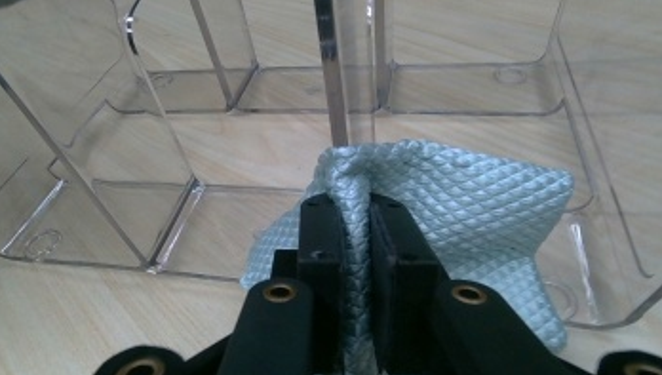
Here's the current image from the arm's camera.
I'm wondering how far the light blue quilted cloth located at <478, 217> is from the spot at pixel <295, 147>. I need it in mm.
About 117mm
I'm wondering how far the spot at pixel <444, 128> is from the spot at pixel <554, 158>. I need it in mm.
About 48mm
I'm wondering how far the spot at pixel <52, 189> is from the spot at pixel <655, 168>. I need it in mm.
About 274mm
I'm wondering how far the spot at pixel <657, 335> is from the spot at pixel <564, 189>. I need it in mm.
About 66mm
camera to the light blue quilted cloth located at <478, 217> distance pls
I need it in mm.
About 103mm
